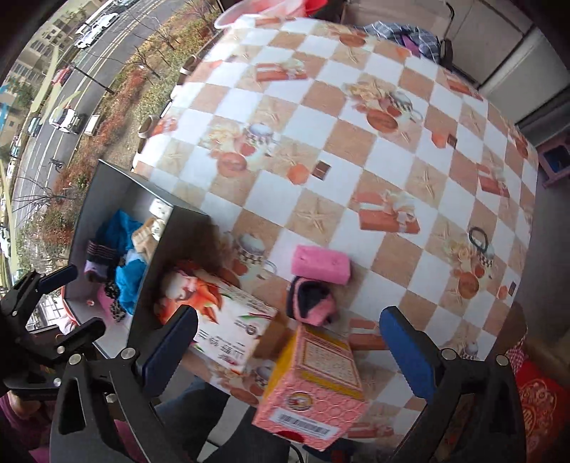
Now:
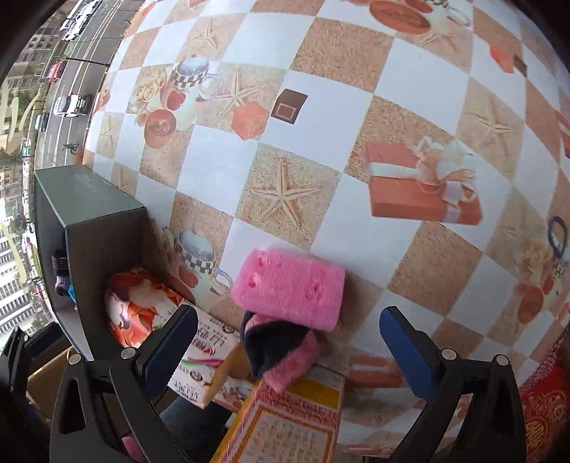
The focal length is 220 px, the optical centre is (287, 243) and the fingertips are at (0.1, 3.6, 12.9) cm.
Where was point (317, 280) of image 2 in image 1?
[337, 258]
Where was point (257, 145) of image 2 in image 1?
[302, 189]
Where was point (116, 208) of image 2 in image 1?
[194, 210]
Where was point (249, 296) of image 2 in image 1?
[300, 265]
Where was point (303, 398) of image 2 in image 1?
[327, 341]
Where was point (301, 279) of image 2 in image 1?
[328, 257]
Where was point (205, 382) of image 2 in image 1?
[258, 335]
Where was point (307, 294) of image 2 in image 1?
[333, 264]
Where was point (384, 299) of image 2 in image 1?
[369, 276]
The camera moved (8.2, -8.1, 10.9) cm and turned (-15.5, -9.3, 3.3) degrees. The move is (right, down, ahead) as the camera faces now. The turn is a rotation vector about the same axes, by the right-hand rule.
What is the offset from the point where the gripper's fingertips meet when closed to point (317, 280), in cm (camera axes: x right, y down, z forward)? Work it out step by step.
In image 1: (337, 258)
Lens distortion: small
With the camera's turn undone = (337, 258) rotated by (15.5, 9.3, -3.3) degrees = (377, 193)
Shift in y = 193 - 280 = -87 px
Pixels from centre = 193 - 243 = -50 px
Depth = (focal length * move down - pixels from centre * move ahead) / shift = (220 * (-8.1) - (-50) * 10.9) / (-87) = (-1782 - (-545)) / (-87) = -1237 / (-87) = 14.2 cm
Right of the camera = (x - centre x) * depth / focal length = (317 - 287) * 14.2 / 220 = 1.9 cm
Down from the camera = (y - centre y) * depth / focal length = (280 - 243) * 14.2 / 220 = 2.4 cm
From the fingertips = (right, down, depth) - fingertips = (1.9, 2.4, 14.2) - (0.1, 3.6, 12.9) = (1.8, -1.2, 1.3) cm
If I closed now, would that point be between the fingertips? no
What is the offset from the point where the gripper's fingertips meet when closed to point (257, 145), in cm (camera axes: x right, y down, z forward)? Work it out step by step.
In image 1: (302, 189)
Lens distortion: small
With the camera's turn undone = (302, 189) rotated by (15.5, 9.3, -3.3) degrees = (337, 115)
Shift in x = 337 - 257 = 80 px
Pixels from centre = 337 - 287 = 50 px
Depth = (focal length * move right - pixels from centre * move ahead) / shift = (220 * 8.2 - 50 * 10.9) / 80 = (1804 - 545) / 80 = 1259 / 80 = 15.7 cm
Right of the camera: about -2.3 cm
Down from the camera: about -7.6 cm
From the fingertips = (right, down, depth) - fingertips = (-2.3, -7.6, 15.7) - (0.1, 3.6, 12.9) = (-2.4, -11.2, 2.8) cm
If I closed now, would that point be between the fingertips? no
